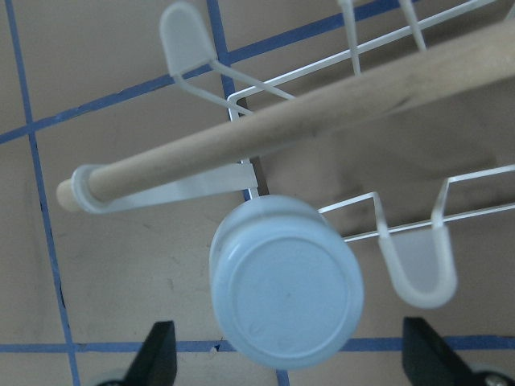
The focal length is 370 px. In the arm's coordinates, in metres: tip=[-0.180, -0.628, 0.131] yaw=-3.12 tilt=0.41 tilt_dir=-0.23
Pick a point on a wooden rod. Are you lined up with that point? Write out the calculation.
Wooden rod: at (469, 62)
Going straight down, the gripper lands at: (287, 330)
Error right in the image ≈ 0.066 m
Error up in the image ≈ 0.092 m
Image right, in the arm's axes = (cos(yaw), sin(yaw)) = (cos(-3.12), sin(-3.12)) = (-1.000, -0.022)
Image up, in the arm's axes = (-sin(yaw), cos(yaw)) = (0.022, -1.000)
Move = error right * image right + error up * image up = 0.066 * (-1.000, -0.022) + 0.092 * (0.022, -1.000) = (-0.064, -0.093) m
New position = tip + move = (-0.180, -0.628) + (-0.064, -0.093) = (-0.244, -0.721) m
Length of the move = sqrt((-0.064)^2 + (-0.093)^2) = 0.113 m
Lined up (within 0.02 m)? 0.113 >= 0.02, so no
